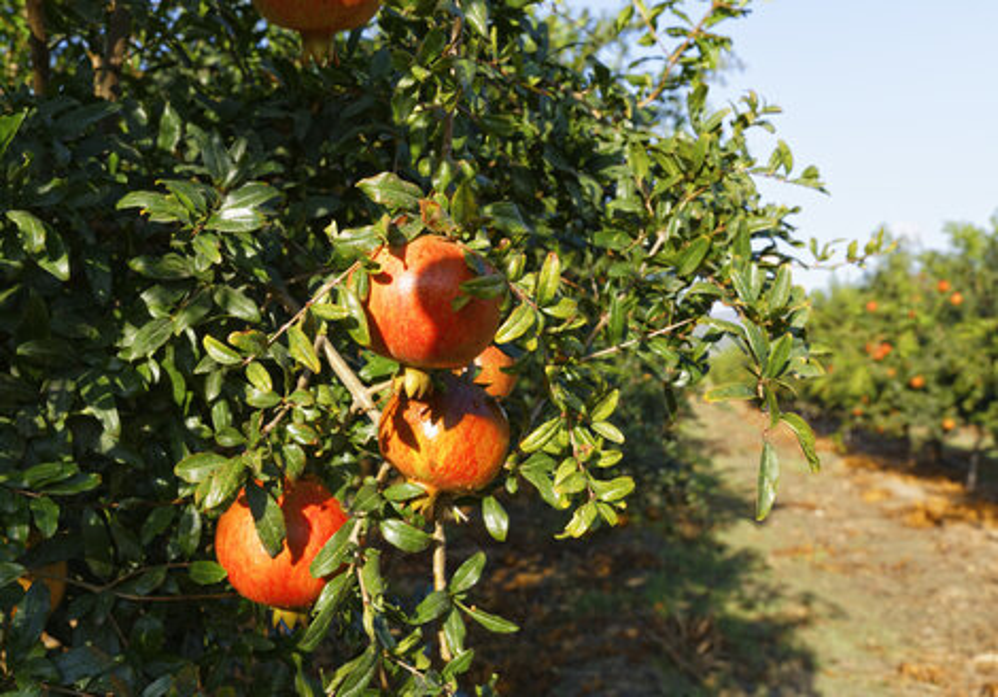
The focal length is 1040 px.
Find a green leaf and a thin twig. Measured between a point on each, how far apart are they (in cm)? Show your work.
Green leaf: pixel (325, 610), depth ≈ 65.1 cm
Thin twig: pixel (440, 574), depth ≈ 65.6 cm
Offset in the image plane ≈ 7.5 cm
Depth offset = 65.6 - 65.1 = 0.5 cm
Distance = √(offset in the image plane² + depth offset²) = √(7.5² + 0.5²) = 7.5 cm
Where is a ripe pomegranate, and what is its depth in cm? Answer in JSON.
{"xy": [427, 307], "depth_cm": 58.9}
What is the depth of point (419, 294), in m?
0.590
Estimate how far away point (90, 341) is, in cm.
84.5
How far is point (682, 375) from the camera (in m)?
0.873
